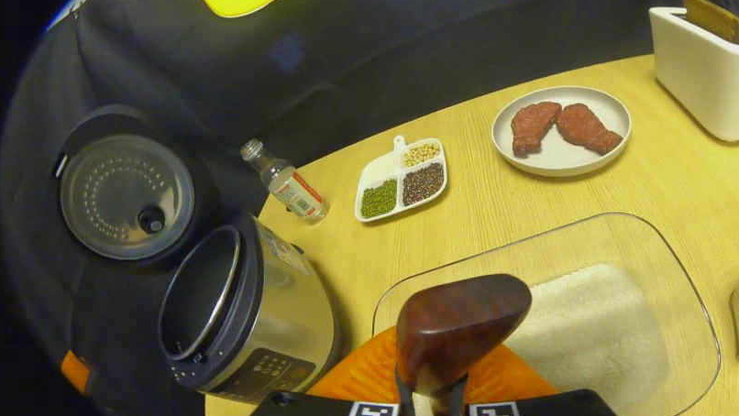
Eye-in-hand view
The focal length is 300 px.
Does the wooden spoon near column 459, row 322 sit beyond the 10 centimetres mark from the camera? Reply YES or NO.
NO.
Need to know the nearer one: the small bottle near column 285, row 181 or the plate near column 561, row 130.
The plate.
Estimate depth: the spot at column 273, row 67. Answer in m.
Roughly 0.568 metres.
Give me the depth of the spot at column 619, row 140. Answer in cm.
Roughly 26.1 centimetres.
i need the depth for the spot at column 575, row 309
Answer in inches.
Roughly 7.5 inches.
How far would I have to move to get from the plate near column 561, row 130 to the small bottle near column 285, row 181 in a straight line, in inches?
Roughly 16.9 inches.
